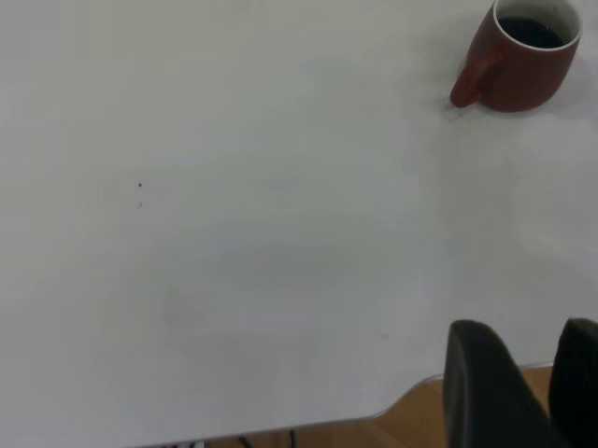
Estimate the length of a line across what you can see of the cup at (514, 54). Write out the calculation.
Real size ≈ 8.9 cm
Opposite edges: (474, 38), (565, 75)
Size in the image = √((565 − 474)² + (75 − 38)²) = 98 px
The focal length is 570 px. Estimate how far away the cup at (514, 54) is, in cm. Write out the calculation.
Depth = focal length × real size ÷ size in the image = 570 × 8.9 ÷ 98 = 51.8 cm
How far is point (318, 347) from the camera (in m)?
0.46
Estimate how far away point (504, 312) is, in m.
0.47
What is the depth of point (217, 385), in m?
0.45
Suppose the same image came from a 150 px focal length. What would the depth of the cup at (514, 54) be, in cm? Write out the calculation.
Depth = focal length × real size ÷ size in the image = 150 × 8.9 ÷ 98 = 13.6 cm
